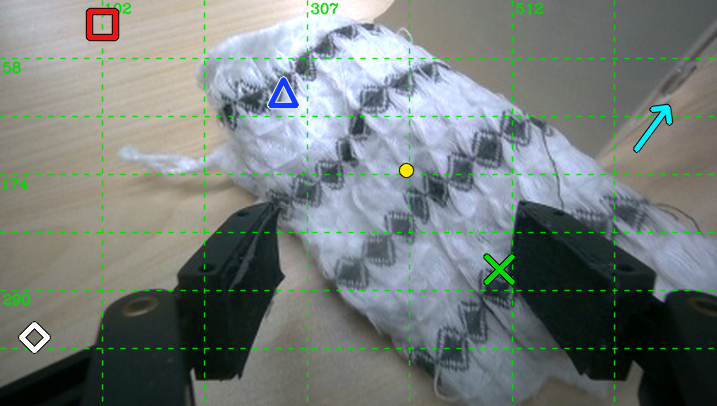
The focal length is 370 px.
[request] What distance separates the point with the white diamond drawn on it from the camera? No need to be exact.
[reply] roughly 12 cm
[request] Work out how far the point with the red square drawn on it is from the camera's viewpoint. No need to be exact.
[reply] roughly 21 cm
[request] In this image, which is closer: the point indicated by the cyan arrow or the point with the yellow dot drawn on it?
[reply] the point with the yellow dot drawn on it
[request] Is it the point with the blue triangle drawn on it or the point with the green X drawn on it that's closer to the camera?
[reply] the point with the green X drawn on it
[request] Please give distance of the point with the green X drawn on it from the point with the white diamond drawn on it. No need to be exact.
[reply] roughly 14 cm
